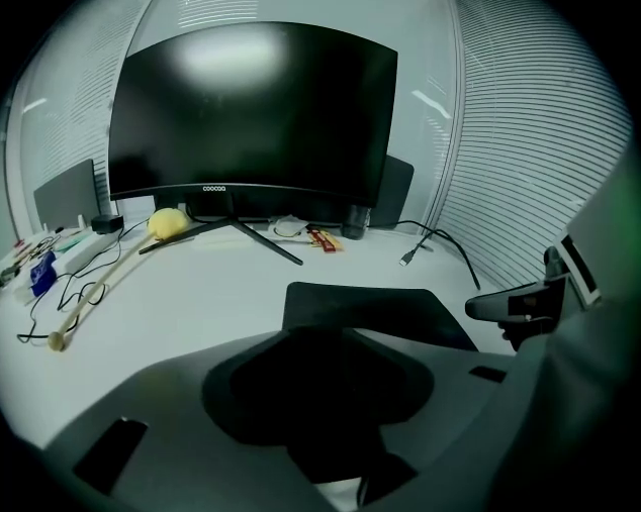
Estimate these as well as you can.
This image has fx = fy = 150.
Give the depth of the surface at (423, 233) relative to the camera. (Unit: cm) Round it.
63 cm or so.

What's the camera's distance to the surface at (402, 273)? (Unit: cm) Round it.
Depth: 30 cm.

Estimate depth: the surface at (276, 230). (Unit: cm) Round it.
Approximately 32 cm.

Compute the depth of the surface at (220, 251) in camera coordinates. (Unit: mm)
Close to 249 mm.

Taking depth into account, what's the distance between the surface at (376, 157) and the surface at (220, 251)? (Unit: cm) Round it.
~34 cm

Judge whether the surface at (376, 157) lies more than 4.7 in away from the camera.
Yes.

